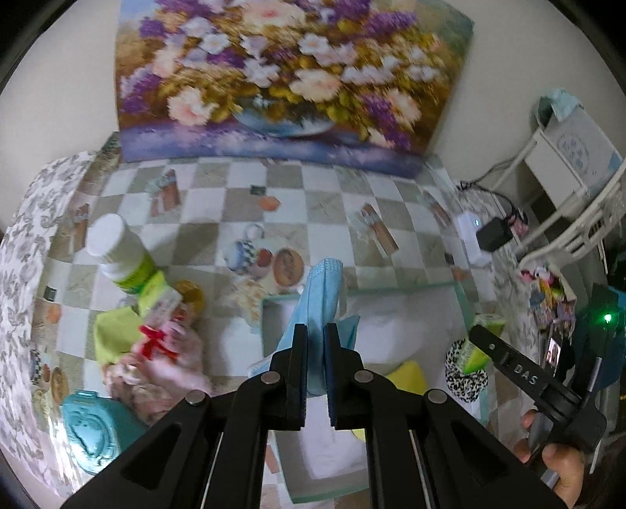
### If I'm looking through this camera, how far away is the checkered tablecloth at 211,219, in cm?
31.1 cm

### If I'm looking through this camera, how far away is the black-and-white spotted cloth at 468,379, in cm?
25.4 cm

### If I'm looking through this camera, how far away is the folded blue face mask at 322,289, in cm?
13.2 cm

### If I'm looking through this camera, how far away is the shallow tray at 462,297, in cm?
31.3 cm

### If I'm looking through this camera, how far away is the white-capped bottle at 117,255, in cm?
17.1 cm

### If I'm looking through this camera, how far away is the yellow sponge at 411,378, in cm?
23.7 cm

